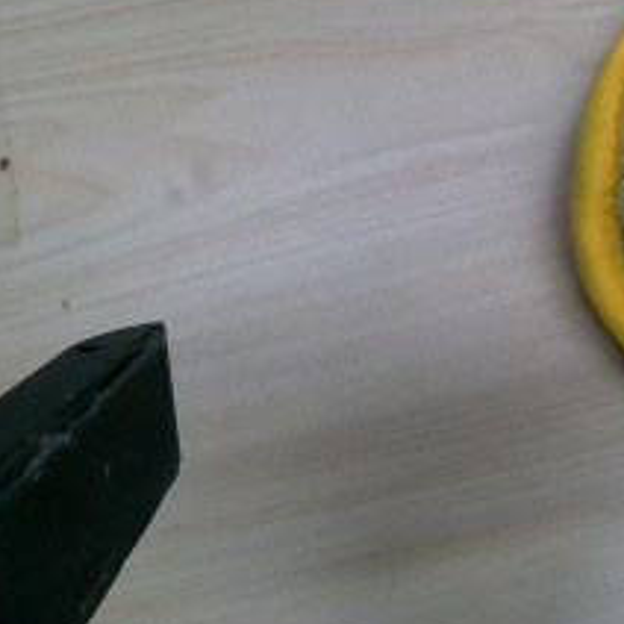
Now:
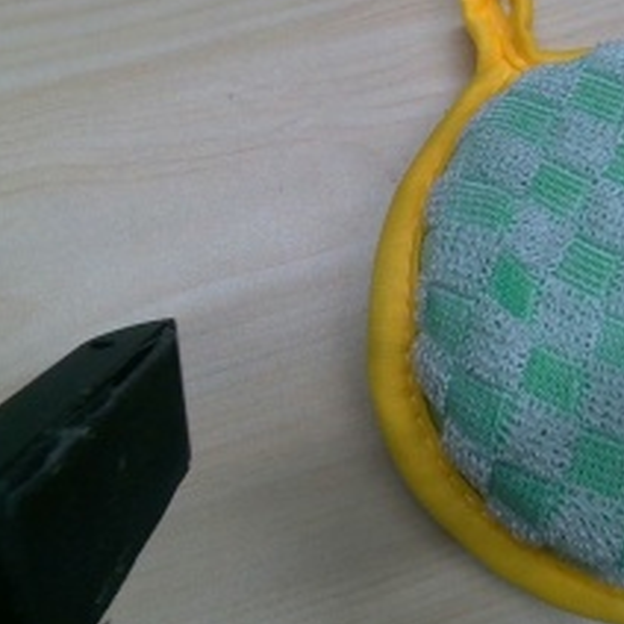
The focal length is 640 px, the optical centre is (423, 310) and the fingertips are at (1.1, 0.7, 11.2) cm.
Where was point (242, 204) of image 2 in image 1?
[449, 81]
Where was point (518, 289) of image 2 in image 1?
out of view
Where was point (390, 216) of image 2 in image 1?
[594, 84]
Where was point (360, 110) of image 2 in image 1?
[556, 7]
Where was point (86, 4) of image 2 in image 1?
out of view
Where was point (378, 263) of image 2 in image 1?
[582, 124]
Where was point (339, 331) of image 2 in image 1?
[537, 190]
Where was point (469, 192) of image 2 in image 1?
out of view
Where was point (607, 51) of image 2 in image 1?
out of view
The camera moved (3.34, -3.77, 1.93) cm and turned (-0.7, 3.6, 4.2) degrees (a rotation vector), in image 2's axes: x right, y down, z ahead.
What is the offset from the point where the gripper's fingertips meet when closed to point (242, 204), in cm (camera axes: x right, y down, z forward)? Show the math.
Same point in image 1: (449, 81)
Lens distortion: small
Without the rotation = (449, 81) rotated by (0.7, -3.6, -4.2) degrees = (392, 72)
Parallax in x = 392 - 242 = 150 px
Pixels from centre = 392 - 423 = -31 px
Depth = (focal length * move right - pixels from centre * move ahead) / parallax = (640 * 3.34 - (-31) * 1.93) / 150 = (2137.6 - (-59.83)) / 150 = 2197.43 / 150 = 14.6 cm
Right of the camera = (x - centre x) * depth / focal length = (242 - 423) * 14.6 / 640 = -4.1 cm
Down from the camera = (y - centre y) * depth / focal length = (204 - 310) * 14.6 / 640 = -2.4 cm
From the fingertips = (right, down, depth) - fingertips = (-4.1, -2.4, 14.6) - (1.1, 0.7, 11.2) = (-5.2, -3.1, 3.4) cm
If I closed now, would that point be between the fingertips? no
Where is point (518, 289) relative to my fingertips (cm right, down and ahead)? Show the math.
Same point in image 1: out of view, so can't triangulate
Depth ≈ 11.2 cm
Right of the camera = (x - centre x) * depth / focal length = (518 - 423) * 11.2 / 640 = 1.7 cm
Down from the camera = (y - centre y) * depth / focal length = (289 - 310) * 11.2 / 640 = -0.4 cm
From the fingertips = (right, down, depth) - fingertips = (1.7, -0.4, 11.2) - (1.1, 0.7, 11.2) = (0.6, -1.1, 0.0) cm
If I closed now, would that point be between the fingertips? yes
